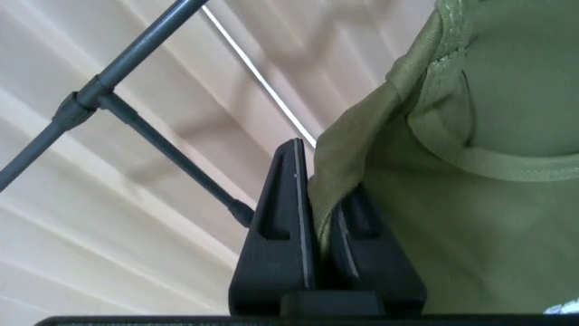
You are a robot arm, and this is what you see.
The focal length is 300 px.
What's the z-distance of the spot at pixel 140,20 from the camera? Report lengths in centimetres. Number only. 53.9
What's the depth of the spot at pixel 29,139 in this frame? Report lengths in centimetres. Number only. 60.4
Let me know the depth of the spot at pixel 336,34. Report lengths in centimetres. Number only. 59.5
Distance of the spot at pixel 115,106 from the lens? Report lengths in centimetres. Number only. 37.0
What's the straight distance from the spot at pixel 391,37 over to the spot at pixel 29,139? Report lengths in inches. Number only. 31.1
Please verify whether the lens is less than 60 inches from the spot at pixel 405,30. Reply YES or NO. YES
